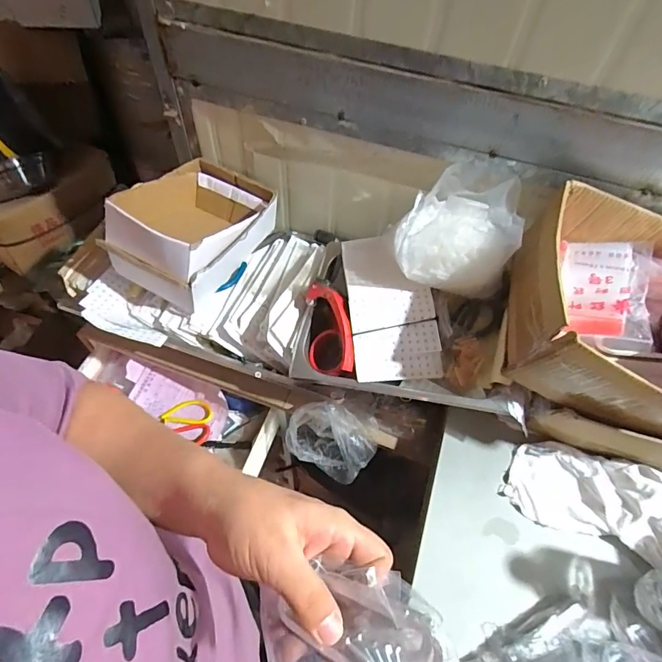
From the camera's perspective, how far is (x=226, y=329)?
67.5 centimetres

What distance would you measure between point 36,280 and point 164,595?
1475 mm

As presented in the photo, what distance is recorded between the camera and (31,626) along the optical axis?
0.19 m

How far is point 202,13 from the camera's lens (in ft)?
1.87

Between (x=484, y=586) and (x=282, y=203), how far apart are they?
0.71 m

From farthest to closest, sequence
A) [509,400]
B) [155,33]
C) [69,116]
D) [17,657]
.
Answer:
[69,116] > [155,33] > [509,400] > [17,657]

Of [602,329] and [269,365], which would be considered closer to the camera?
[602,329]

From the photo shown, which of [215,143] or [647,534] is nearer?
[647,534]

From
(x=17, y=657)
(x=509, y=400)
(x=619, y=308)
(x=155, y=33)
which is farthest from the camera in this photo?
(x=155, y=33)

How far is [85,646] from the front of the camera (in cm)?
20.3

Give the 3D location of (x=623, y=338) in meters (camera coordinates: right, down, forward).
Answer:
(0.334, 0.009, 0.474)

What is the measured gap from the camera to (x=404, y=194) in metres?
0.69

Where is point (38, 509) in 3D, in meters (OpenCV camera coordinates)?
(-0.149, 0.091, 0.211)

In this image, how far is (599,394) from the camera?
1.544 feet

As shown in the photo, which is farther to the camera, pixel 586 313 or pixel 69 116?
pixel 69 116

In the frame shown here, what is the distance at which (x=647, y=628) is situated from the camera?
1.558 feet

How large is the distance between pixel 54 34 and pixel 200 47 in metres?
0.89

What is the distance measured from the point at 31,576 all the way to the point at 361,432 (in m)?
0.52

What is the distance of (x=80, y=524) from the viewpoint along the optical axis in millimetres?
223

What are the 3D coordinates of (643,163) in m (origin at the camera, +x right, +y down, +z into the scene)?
(0.397, -0.213, 0.527)

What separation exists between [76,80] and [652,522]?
183.2cm

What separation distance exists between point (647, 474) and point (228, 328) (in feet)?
2.06

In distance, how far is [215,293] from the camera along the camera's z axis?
2.375 feet
